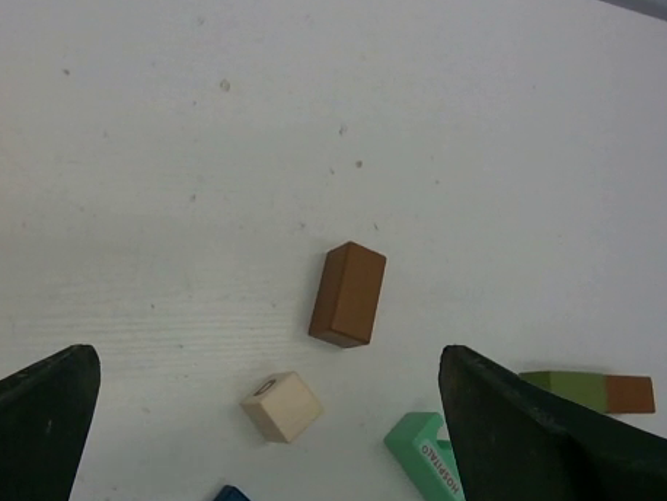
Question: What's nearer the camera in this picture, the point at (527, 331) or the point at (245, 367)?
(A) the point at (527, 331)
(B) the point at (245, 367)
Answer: B

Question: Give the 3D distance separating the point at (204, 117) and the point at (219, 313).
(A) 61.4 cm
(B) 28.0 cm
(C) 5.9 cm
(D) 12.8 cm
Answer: D

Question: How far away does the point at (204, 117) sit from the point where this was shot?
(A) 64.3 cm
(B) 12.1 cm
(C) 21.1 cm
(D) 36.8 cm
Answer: D

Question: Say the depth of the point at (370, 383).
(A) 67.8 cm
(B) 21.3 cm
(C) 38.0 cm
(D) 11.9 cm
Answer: C

